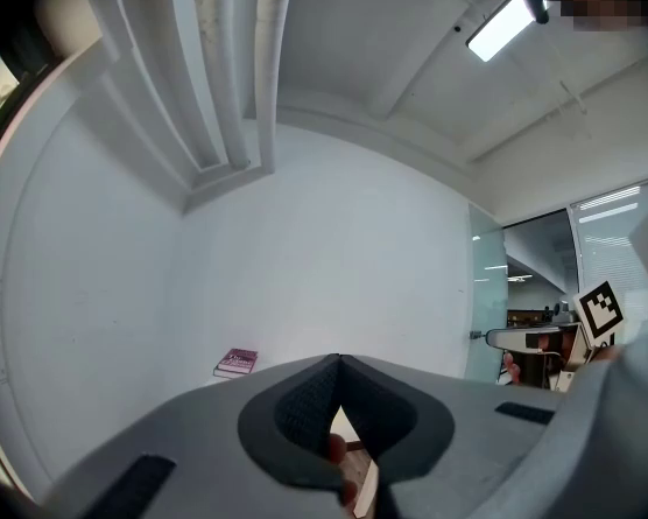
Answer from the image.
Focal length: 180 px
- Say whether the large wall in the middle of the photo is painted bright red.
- No, the wall is white.
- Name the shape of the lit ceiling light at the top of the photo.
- A rectangle
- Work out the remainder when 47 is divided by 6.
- 5
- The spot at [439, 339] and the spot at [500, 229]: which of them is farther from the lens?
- the spot at [500, 229]
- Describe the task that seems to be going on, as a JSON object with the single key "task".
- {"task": "using a gripper near a book, perhaps to pick it up or place it"}
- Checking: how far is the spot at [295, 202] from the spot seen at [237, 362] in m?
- about 1.03 m
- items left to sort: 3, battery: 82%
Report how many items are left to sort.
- There are 3 items left to sort.
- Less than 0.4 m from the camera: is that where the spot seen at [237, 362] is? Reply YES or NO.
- NO
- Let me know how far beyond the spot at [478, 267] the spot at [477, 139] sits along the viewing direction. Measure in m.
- about 0.23 m
